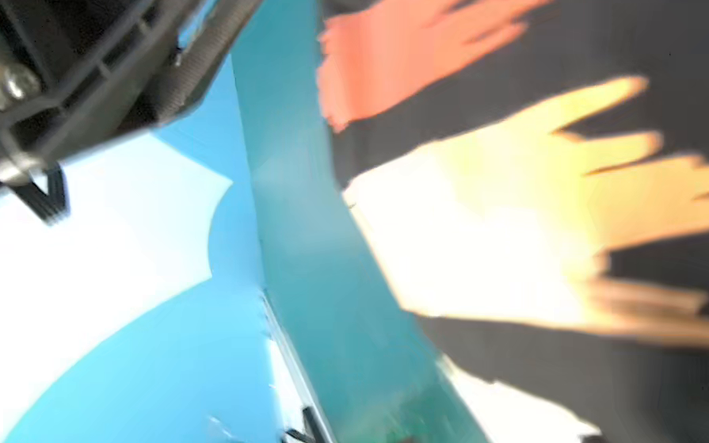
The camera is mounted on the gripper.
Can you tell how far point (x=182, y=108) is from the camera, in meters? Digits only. 0.205
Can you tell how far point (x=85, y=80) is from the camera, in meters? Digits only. 0.182
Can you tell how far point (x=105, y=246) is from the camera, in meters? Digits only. 0.747
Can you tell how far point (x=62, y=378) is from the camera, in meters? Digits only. 0.814
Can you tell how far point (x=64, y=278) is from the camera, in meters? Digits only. 0.754
